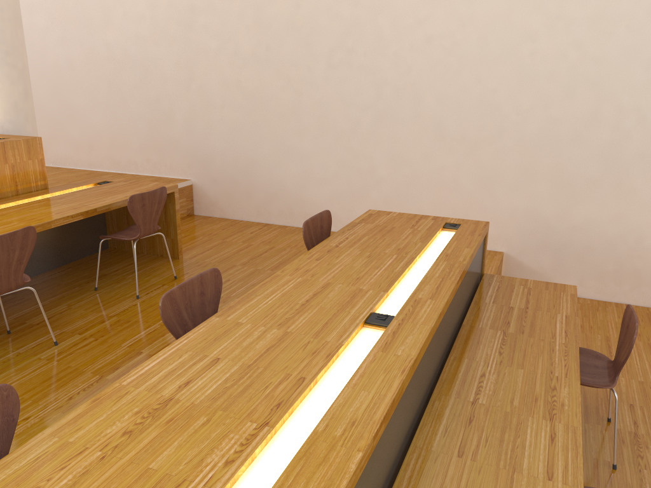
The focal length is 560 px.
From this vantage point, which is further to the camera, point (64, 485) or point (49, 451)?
point (49, 451)

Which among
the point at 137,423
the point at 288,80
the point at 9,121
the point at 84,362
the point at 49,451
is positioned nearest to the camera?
the point at 49,451

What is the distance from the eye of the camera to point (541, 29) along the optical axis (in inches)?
168

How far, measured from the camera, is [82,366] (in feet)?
9.48

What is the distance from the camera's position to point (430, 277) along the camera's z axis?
2.45 m

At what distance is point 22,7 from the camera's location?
611 centimetres

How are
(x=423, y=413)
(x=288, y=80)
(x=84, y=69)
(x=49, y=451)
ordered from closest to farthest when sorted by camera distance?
(x=49, y=451)
(x=423, y=413)
(x=288, y=80)
(x=84, y=69)

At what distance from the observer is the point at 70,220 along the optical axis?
3465mm

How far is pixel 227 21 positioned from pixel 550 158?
312cm

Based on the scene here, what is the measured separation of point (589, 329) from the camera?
13.4 feet

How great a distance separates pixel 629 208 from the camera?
4358 millimetres

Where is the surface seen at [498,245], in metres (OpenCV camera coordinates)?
(1.48, 0.01, 4.82)

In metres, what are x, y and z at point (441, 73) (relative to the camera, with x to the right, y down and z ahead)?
(0.95, -1.40, 4.62)

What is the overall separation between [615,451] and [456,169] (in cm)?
269

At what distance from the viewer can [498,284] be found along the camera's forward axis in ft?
10.7

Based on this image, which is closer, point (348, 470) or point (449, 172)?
point (348, 470)

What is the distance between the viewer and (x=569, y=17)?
13.7ft

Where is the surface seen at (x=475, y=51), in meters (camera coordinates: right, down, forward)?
(1.19, -1.53, 4.48)

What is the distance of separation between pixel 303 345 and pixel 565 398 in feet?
3.43

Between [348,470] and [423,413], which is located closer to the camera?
[348,470]

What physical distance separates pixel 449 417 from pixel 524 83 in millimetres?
3247

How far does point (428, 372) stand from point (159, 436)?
1.06 meters

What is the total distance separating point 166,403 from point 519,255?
3879 mm
